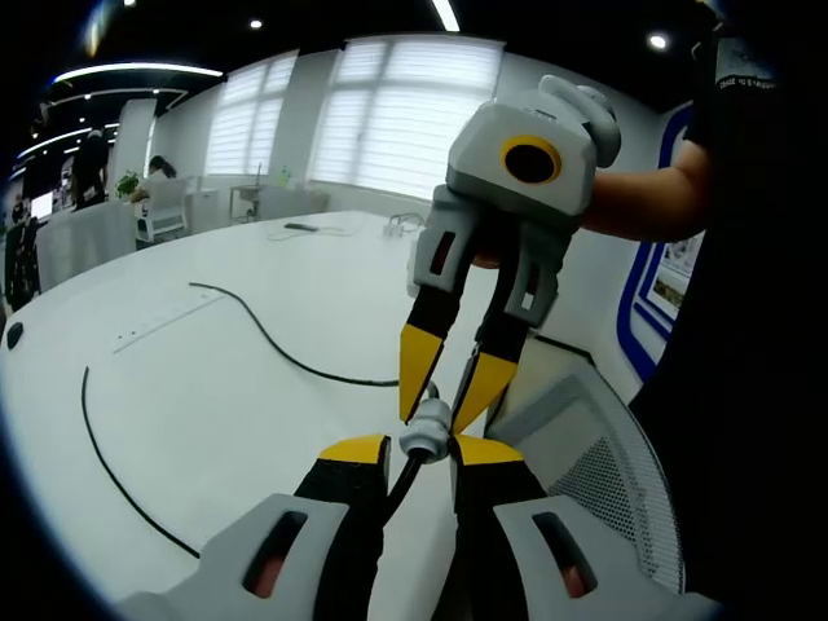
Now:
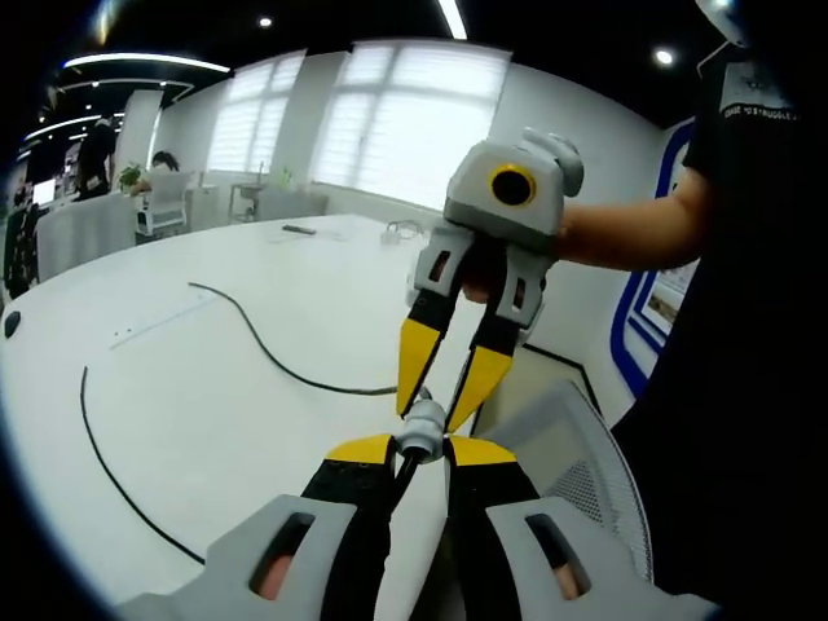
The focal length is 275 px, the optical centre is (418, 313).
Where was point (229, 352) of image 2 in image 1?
[235, 348]
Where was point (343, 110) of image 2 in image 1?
[339, 108]
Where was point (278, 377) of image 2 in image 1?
[286, 370]
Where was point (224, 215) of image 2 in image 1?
[225, 217]
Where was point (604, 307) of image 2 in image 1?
[611, 292]
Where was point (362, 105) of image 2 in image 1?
[358, 102]
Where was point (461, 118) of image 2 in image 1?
[457, 110]
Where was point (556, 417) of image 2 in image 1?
[574, 397]
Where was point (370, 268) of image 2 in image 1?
[375, 261]
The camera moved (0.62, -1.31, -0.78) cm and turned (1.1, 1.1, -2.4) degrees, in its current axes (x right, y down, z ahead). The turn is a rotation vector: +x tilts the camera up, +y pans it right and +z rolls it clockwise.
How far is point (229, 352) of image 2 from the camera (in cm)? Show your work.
Match in image 1: (235, 348)
Lens distortion: too large to triangulate
Depth ≈ 37.5 cm
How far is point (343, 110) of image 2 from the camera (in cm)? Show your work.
Match in image 1: (339, 108)
Lens distortion: too large to triangulate
Depth ≈ 228.7 cm
